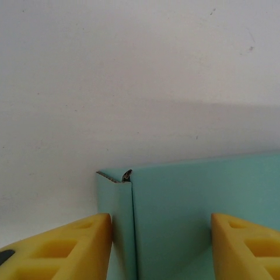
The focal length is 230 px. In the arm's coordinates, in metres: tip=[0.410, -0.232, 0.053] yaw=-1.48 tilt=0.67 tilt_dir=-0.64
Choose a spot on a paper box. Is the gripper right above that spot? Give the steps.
Paper box: pixel (236, 199)
Spot straight below the gripper: (163, 224)
Error right in the image ≈ 0.030 m
Error up in the image ≈ 0.009 m
Image right, in the arm's axes = (cos(yaw), sin(yaw)) = (cos(-1.48), sin(-1.48)) = (0.091, -0.996)
Image up, in the arm's axes = (-sin(yaw), cos(yaw)) = (0.996, 0.091)
Move = error right × image right + error up × image up = 0.030 × (0.091, -0.996) + 0.009 × (0.996, 0.091) = (0.012, -0.029) m
Target = tip + move = (0.410, -0.232) + (0.012, -0.029) = (0.422, -0.261) m
Length of the move = √(0.012² + (-0.029)²) = 0.031 m
Lined up (within 0.02 m)? 0.031 ≥ 0.02, so no
